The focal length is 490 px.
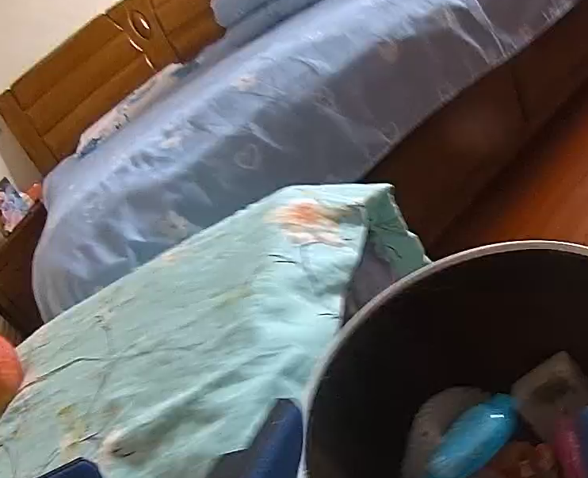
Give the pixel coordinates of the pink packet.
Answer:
[567,449]

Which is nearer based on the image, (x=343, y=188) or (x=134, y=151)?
(x=343, y=188)

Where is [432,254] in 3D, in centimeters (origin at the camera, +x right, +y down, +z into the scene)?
(29.1, 3.1, 100.4)

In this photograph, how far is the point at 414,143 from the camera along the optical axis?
0.861 m

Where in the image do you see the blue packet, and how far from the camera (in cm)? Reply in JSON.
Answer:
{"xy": [448, 468], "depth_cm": 22.0}

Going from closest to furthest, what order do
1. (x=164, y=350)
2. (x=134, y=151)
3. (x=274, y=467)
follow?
(x=274, y=467), (x=164, y=350), (x=134, y=151)

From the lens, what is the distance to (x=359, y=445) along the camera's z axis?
260 millimetres

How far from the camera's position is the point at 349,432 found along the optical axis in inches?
10.20

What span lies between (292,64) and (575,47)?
0.804 metres

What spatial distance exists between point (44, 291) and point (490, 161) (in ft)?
2.968

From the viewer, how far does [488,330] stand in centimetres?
28.3

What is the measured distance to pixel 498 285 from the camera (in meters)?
0.269

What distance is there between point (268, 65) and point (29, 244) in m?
1.872

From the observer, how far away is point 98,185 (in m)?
0.733

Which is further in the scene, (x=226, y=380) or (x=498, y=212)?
(x=498, y=212)

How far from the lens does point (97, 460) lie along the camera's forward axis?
0.305 metres

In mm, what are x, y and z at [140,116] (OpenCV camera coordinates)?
(-649, -495, 1898)

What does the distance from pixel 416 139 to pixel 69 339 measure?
660mm

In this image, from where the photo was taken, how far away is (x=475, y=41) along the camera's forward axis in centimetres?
86.8
